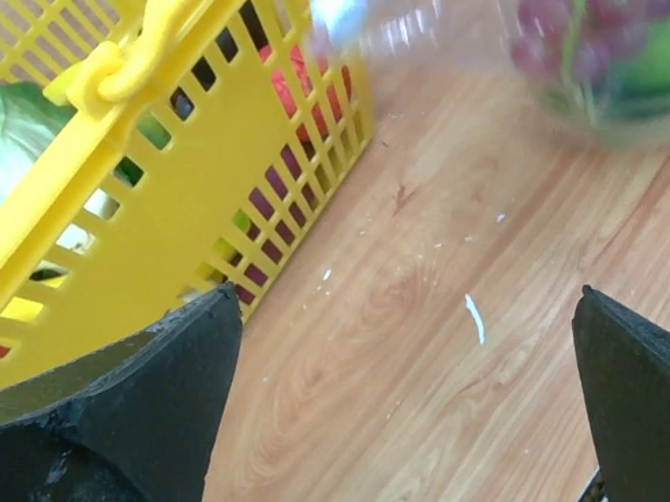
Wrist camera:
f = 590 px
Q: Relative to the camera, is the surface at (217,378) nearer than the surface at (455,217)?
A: Yes
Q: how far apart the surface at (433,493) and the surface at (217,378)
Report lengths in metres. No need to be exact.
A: 0.26m
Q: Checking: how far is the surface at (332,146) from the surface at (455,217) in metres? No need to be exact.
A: 0.10m
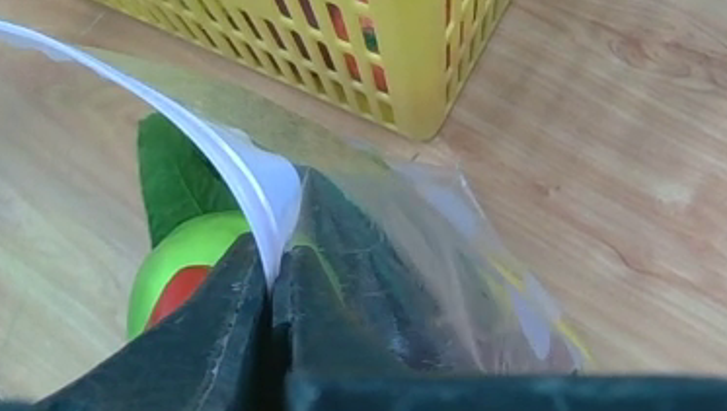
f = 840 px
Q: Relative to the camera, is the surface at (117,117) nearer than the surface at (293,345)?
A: No
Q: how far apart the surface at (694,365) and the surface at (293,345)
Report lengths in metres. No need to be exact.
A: 0.37m
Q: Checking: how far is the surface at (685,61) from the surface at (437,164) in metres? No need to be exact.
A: 0.15m
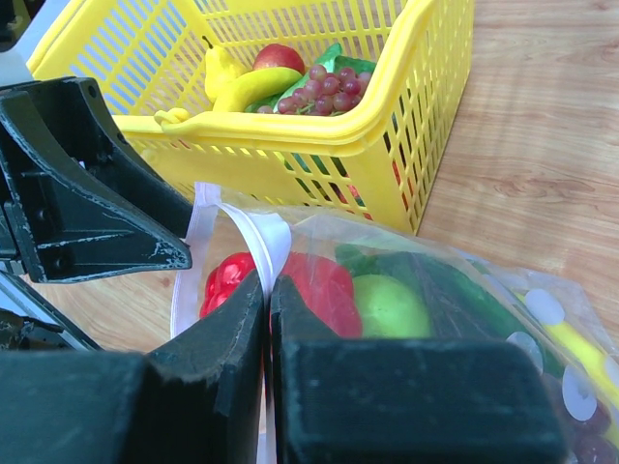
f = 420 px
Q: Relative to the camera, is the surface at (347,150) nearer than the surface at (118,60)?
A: Yes
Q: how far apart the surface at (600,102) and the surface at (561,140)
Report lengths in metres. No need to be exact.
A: 0.05m
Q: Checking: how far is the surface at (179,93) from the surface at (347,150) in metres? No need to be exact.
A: 0.46m
